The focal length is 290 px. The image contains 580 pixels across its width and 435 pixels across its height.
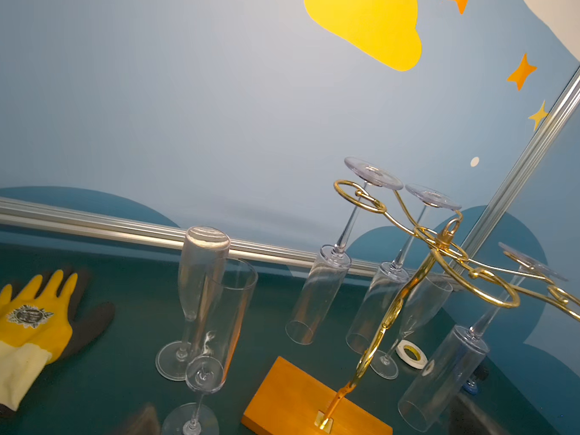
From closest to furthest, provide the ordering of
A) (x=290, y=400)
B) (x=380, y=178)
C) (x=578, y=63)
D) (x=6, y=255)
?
(x=380, y=178) < (x=290, y=400) < (x=6, y=255) < (x=578, y=63)

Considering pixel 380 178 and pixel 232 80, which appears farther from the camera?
pixel 232 80

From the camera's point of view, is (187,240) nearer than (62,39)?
Yes

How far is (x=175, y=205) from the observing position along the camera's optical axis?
58.1 centimetres

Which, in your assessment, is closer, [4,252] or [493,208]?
[4,252]

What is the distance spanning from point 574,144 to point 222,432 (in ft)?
3.18

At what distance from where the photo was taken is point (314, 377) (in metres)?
0.48

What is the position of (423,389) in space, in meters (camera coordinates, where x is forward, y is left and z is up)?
(0.348, -0.175, -0.210)

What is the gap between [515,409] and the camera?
0.58 metres

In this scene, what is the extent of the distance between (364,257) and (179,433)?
60.0cm

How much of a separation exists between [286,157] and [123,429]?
0.48 m

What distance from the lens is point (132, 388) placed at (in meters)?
0.36

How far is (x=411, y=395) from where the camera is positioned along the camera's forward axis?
36.4 centimetres

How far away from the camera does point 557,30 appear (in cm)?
65.3

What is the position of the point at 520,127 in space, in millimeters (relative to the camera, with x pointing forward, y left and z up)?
(749, -601, 214)

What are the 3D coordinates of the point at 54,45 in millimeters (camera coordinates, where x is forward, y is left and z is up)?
(438, 324, 221)

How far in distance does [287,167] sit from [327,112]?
0.419 ft

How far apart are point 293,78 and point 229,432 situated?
533 millimetres

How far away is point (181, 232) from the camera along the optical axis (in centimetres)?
56.5

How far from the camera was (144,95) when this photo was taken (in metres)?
0.49

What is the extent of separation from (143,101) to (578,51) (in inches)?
37.48

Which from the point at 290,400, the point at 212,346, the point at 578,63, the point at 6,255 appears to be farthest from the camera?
the point at 578,63

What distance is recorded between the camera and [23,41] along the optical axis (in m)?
0.43
